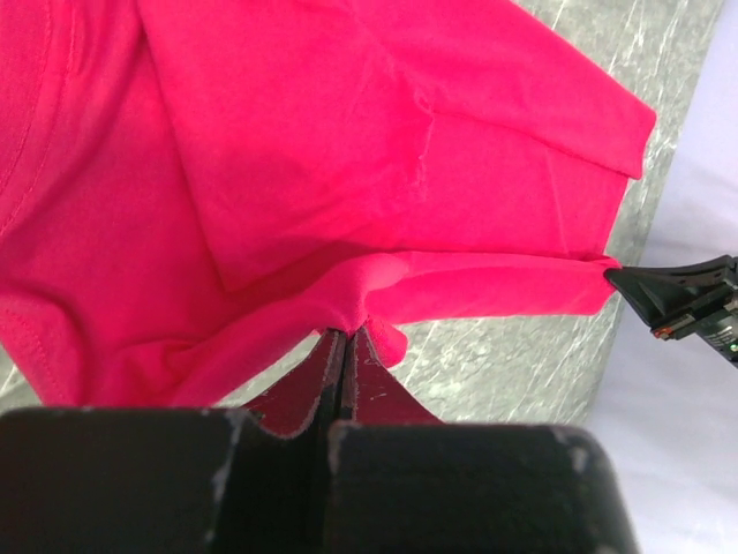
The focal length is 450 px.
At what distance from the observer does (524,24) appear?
355 mm

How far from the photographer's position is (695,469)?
654 mm

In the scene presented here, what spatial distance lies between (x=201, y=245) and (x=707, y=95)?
0.742 metres

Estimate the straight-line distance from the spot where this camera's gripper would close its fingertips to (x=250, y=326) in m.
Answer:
0.103

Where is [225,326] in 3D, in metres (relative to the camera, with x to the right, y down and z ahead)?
(-0.083, 0.027, 0.265)

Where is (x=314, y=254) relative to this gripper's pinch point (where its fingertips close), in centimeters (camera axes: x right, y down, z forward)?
(-2.9, -3.4, 14.7)

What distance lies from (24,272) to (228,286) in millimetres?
97

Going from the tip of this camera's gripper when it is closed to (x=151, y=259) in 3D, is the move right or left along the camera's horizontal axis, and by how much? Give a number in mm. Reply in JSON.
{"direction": "left", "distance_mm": 107}

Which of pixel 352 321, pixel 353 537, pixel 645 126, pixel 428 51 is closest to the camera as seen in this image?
pixel 353 537

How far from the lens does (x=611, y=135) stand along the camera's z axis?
491 mm

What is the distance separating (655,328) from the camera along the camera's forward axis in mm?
514

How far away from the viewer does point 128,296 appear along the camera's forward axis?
23.4 centimetres

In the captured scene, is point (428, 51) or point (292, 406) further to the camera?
point (428, 51)

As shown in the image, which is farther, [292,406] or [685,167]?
[685,167]

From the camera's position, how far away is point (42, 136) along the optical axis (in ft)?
0.613

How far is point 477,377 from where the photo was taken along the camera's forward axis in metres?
0.480

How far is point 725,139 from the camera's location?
62.2 centimetres

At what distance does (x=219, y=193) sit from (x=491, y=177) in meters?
0.242

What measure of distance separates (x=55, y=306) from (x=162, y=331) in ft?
0.167

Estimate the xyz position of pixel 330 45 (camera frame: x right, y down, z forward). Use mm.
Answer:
(-21, -135, 258)

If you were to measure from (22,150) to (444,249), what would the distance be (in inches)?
11.14

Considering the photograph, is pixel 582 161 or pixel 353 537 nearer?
pixel 353 537

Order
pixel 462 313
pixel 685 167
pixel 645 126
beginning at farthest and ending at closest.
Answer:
1. pixel 685 167
2. pixel 645 126
3. pixel 462 313

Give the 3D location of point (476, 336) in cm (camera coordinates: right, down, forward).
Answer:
(11.0, 5.7, 45.5)

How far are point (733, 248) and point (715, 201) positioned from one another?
7.1 cm

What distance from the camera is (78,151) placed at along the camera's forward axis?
197 millimetres

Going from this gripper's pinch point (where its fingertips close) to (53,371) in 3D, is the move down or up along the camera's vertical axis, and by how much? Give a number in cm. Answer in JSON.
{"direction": "down", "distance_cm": 2.6}
